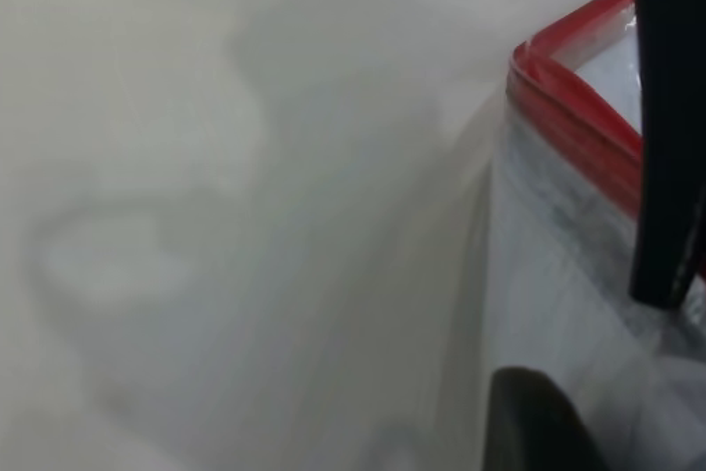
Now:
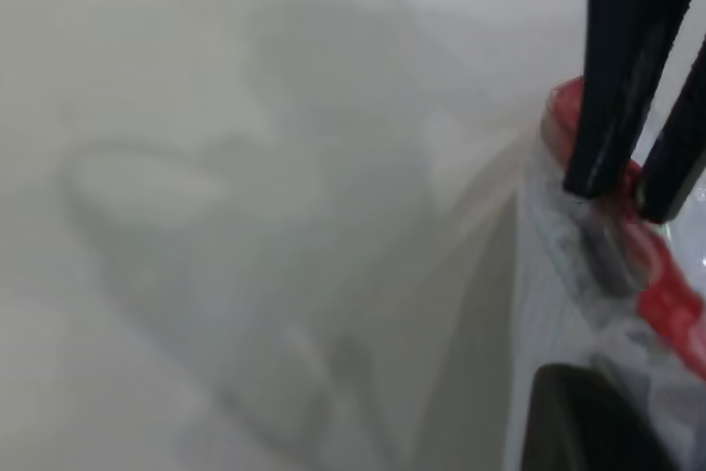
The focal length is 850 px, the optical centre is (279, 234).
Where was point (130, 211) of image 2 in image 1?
[107, 227]
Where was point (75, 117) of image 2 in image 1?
[37, 136]
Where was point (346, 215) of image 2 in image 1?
[339, 187]
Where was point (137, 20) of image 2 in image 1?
[88, 15]
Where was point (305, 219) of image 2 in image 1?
[296, 200]
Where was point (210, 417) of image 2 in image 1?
[221, 435]
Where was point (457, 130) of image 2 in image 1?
[449, 67]
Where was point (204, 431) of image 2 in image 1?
[216, 452]
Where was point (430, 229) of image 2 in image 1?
[433, 184]
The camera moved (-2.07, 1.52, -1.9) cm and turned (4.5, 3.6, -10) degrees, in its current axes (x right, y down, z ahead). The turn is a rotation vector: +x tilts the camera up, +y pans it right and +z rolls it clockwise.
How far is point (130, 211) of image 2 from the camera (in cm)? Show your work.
In image 1: (107, 227)
Lens distortion: small
Corrected for the turn = (107, 227) rotated by (-4.5, -3.6, 10) degrees = (49, 259)
Shift in x = 49 - 130 = -81 px
Pixels from centre = 49 - 279 = -230 px
Depth = (focal length · move right - pixels from centre · move ahead) / shift = (850 · (-2.07) - (-230) · (-1.9)) / (-81) = (-1759.5 - 437) / (-81) = -2196.5 / (-81) = 27.1 cm
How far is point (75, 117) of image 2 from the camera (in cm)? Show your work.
In image 1: (37, 136)
Lens distortion: small
Corrected for the turn = (37, 136) rotated by (-4.5, -3.6, 10) degrees = (-4, 156)
Shift in x = -4 - 75 = -79 px
Pixels from centre = -4 - 279 = -283 px
Depth = (focal length · move right - pixels from centre · move ahead) / shift = (850 · (-2.07) - (-283) · (-1.9)) / (-79) = (-1759.5 - 537.7) / (-79) = -2297.2 / (-79) = 29.1 cm
